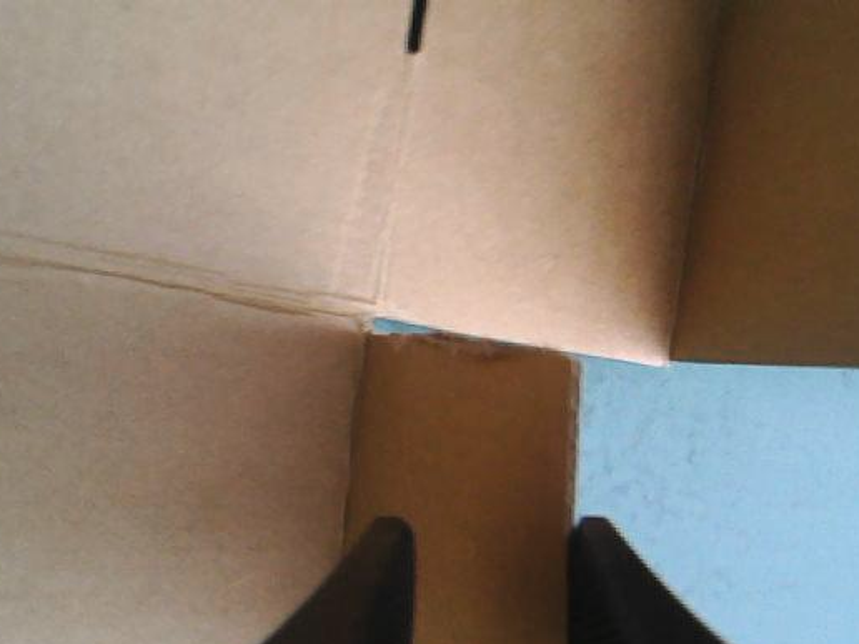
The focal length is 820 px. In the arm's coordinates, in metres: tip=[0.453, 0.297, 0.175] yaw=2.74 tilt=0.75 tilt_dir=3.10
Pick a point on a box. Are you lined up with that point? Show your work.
Box: at (147, 168)
Spot straight below the gripper: (247, 468)
Gap right in the image: about -0.019 m
Gap up in the image: about 0.063 m
Image right, in the arm's axes = (cos(yaw), sin(yaw)) = (cos(2.74), sin(2.74)) = (-0.920, 0.391)
Image up, in the arm's axes = (-sin(yaw), cos(yaw)) = (-0.391, -0.920)
Move = gap right * image right + gap up * image up = -0.019 * (-0.920, 0.391) + 0.063 * (-0.391, -0.920) = (-0.007, -0.065) m
Goal = tip + move = (0.453, 0.297) + (-0.007, -0.065) = (0.446, 0.232) m
Distance to move = sqrt((-0.007)^2 + (-0.065)^2) = 0.065 m
Lined up (within 0.02 m)? 0.065 >= 0.02, so no
